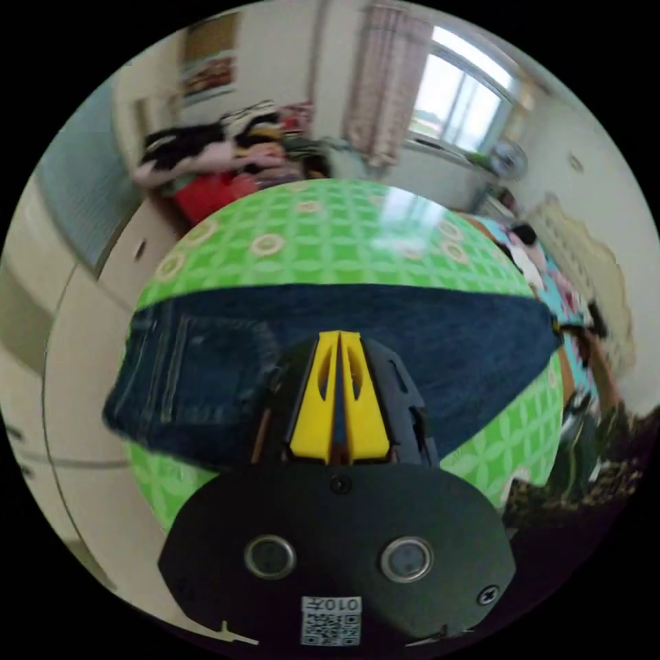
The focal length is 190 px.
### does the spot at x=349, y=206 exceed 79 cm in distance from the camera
No.

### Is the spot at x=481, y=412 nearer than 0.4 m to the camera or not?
Yes.

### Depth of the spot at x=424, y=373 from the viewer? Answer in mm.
It's 263 mm away.

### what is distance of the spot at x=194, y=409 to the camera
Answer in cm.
The camera is 20.9 cm from the spot at x=194, y=409.

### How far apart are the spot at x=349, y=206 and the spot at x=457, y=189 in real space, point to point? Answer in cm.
244.6 cm or so.

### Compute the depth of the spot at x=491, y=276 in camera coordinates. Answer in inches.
15.3 in or so.

